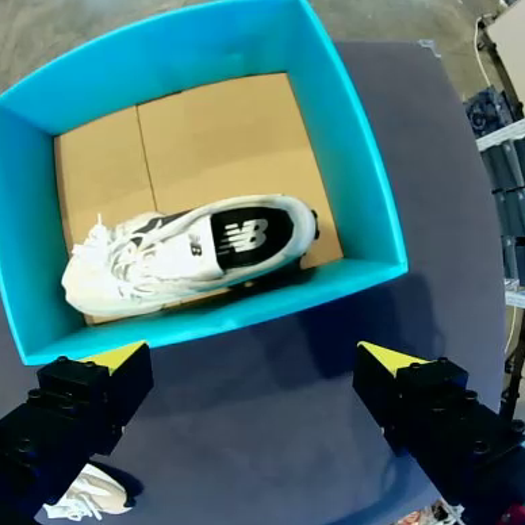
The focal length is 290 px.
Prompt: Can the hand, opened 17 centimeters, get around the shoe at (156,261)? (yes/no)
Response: Yes.

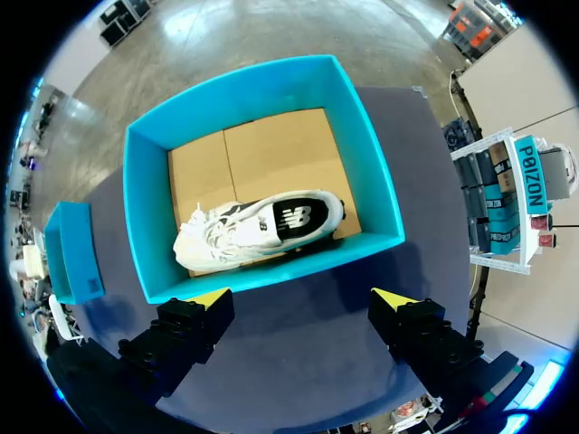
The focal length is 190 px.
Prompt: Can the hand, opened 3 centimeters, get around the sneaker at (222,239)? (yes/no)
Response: No.

